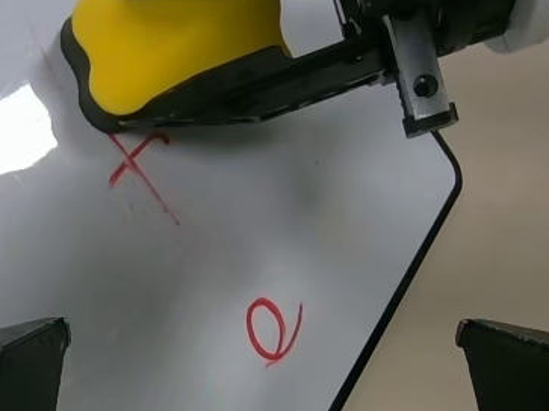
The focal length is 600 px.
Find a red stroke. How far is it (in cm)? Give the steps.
Location: (272, 357)
Opposite edges: (268, 365), (276, 305)
Apparent size = sqrt((276 - 268)**2 + (365 - 305)**2) = 61 px
Actual size ~ 2.3 cm
Distance from the camera = focal length * actual size / apparent size = 600 * 2.3 / 61 = 22.6 cm
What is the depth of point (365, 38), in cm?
15.7
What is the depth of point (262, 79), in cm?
16.8
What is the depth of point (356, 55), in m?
0.16
